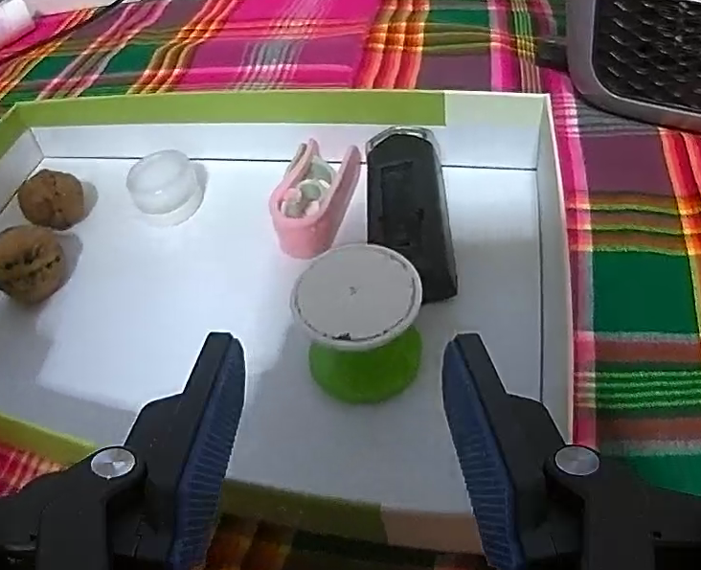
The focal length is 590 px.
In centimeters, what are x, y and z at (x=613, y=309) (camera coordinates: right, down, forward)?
(8.3, 1.0, 17.5)

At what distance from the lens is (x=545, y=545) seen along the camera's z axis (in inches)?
2.86

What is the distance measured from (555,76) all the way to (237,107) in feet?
0.50

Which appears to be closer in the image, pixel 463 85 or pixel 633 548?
pixel 633 548

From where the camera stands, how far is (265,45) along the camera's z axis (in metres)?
0.31

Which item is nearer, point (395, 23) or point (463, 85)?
point (463, 85)

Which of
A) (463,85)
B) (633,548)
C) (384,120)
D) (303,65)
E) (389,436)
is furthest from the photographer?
(303,65)

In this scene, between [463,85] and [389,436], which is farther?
[463,85]

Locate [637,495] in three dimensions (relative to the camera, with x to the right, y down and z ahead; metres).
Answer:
(0.041, 0.031, 0.074)

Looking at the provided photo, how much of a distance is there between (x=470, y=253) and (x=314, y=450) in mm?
83

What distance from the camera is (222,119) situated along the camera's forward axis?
0.742 feet

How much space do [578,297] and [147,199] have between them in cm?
15.9

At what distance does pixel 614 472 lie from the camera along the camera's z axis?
3.10 inches

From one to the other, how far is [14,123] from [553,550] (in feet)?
0.91

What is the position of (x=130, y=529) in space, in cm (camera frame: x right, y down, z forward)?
(-3.0, 3.5, 7.4)

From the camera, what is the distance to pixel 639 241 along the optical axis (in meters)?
0.19

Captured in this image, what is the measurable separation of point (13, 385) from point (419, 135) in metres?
0.17

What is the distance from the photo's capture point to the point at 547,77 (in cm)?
25.8

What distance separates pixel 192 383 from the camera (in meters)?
0.10

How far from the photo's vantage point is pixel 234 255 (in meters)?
0.21

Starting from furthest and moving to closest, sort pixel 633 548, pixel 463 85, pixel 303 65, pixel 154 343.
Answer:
pixel 303 65, pixel 463 85, pixel 154 343, pixel 633 548

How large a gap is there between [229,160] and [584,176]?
14.6 cm

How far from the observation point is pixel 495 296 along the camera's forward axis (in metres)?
0.18
